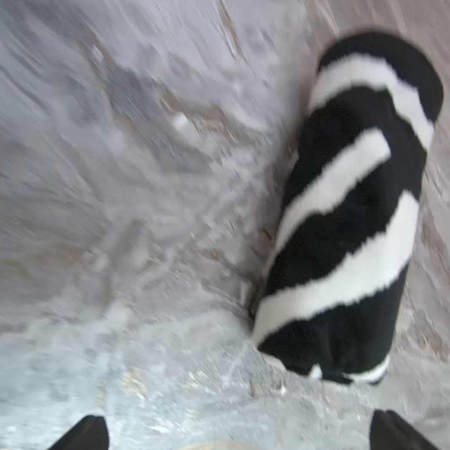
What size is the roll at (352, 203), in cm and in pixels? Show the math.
Real size ~ 25.2 cm
Edge pixels: (310, 377), (394, 34)
Apparent size = sqrt((394 - 310)**2 + (377 - 34)**2) = 353 px
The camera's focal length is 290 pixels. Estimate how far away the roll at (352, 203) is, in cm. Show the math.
Depth = focal length * real size / apparent size = 290 * 25.2 / 353 = 20.7 cm
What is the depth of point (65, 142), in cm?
17.3
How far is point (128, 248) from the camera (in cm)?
18.9
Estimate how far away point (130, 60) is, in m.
0.194
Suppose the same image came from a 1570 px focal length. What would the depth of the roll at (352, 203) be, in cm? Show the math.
Depth = focal length * real size / apparent size = 1570 * 25.2 / 353 = 112.1 cm
